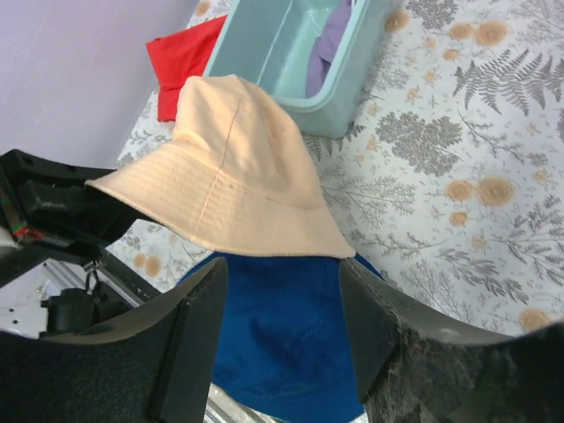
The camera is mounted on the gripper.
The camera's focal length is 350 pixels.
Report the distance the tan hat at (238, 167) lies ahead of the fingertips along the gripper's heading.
11.2 centimetres.
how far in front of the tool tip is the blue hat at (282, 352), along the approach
1.0 centimetres.
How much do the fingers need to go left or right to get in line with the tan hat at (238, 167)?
3.5 centimetres left.
